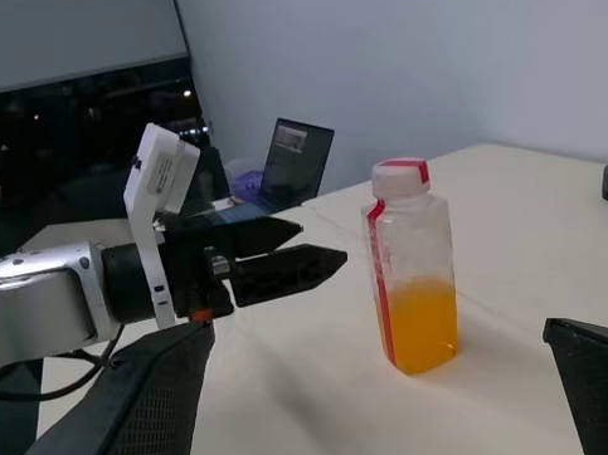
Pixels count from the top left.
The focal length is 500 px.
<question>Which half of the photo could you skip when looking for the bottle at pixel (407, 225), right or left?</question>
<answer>left</answer>
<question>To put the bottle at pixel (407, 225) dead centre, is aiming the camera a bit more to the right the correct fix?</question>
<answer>yes</answer>
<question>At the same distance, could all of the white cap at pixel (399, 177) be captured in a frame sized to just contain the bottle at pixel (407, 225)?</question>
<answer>yes</answer>
